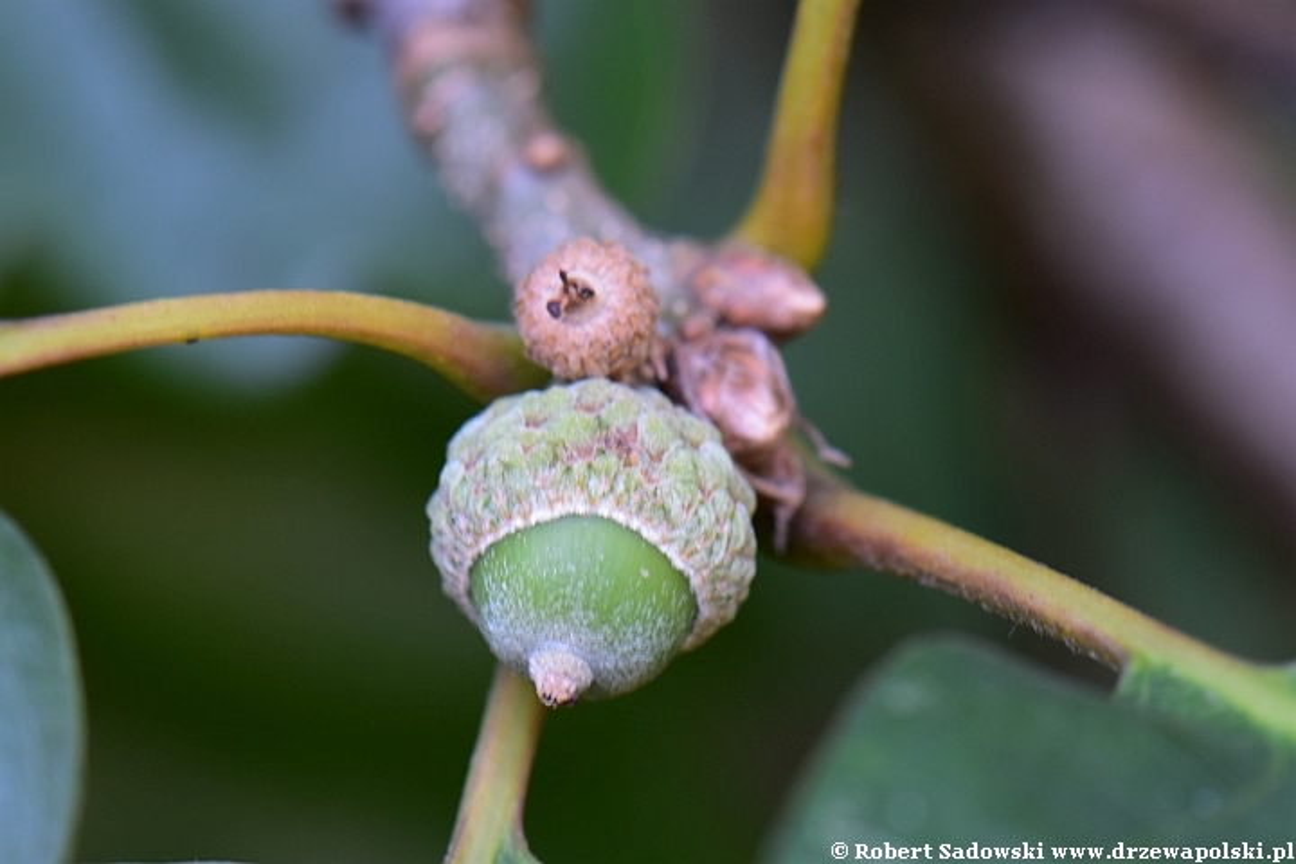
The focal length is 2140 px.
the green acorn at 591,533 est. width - 1.4 centimetres
